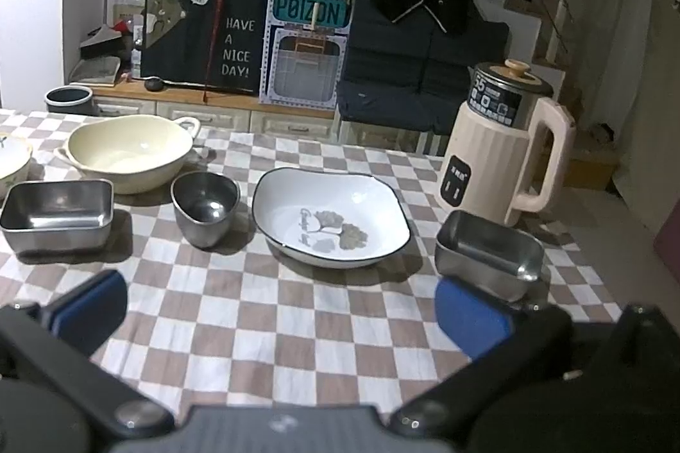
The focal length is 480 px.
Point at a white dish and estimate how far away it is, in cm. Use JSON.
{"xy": [338, 222], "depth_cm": 60.9}
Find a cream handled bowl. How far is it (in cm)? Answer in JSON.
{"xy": [138, 152], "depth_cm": 71.0}
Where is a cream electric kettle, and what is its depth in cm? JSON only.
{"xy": [494, 146], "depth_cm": 57.9}
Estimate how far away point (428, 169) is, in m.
0.773
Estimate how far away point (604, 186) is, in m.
2.494
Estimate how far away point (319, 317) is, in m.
0.453
